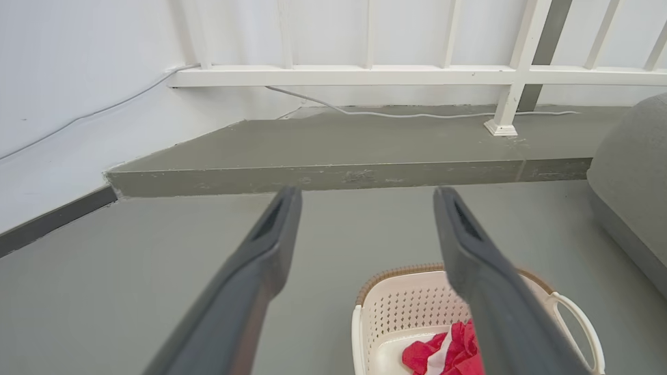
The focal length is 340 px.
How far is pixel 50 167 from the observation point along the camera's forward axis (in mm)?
697

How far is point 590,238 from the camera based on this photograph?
27.46 inches

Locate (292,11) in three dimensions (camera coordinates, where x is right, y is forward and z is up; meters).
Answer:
(-0.110, 0.895, 0.477)

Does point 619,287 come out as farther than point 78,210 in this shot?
No

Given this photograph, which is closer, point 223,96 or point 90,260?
point 90,260

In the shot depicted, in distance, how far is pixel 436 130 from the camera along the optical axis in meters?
0.93

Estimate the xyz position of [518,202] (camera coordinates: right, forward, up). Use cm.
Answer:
(45.1, 79.3, -3.7)

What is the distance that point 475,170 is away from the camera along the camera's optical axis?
0.83 meters

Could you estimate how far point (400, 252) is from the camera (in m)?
0.69

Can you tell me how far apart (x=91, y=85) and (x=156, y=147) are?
201mm

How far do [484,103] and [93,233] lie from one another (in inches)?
44.92

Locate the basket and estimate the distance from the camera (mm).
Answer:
(398, 298), 504 mm

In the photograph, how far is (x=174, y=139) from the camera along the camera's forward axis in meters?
0.87

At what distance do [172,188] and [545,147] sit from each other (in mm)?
960

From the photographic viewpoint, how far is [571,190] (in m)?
0.83

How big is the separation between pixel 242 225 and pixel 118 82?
394mm

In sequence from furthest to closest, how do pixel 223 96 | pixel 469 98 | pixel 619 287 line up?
pixel 469 98 > pixel 223 96 > pixel 619 287

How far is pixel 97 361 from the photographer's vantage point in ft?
1.75
